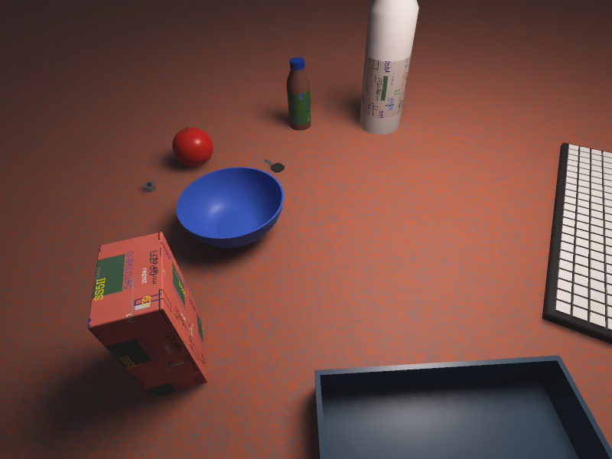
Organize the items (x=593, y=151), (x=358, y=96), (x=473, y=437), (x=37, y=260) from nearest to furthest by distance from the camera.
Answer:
(x=473, y=437), (x=37, y=260), (x=593, y=151), (x=358, y=96)

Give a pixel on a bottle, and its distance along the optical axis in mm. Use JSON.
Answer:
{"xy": [298, 96], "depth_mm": 751}

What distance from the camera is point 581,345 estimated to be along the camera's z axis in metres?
0.446

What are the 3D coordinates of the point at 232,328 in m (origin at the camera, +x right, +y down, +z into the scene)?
(-0.097, 0.131, 0.479)

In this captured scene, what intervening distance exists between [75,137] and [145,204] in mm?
332

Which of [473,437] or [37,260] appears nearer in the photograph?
[473,437]

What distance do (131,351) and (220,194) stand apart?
33.8cm

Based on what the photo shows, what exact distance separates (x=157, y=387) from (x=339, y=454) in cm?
21.0

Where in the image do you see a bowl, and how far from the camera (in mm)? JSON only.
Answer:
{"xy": [230, 206], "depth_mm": 634}

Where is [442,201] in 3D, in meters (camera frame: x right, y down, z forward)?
(0.239, -0.049, 0.634)

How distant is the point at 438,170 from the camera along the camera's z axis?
693mm

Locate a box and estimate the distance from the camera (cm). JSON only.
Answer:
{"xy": [148, 314], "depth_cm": 31.1}

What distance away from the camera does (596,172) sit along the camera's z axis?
0.647 m

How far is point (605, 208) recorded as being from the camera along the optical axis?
584mm

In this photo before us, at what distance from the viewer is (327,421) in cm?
39.4

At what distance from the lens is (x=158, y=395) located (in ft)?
1.375

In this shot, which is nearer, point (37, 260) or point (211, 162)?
point (37, 260)

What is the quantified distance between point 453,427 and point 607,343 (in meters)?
0.235

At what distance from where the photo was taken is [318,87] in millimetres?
952

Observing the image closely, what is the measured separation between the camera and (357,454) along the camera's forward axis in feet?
1.219
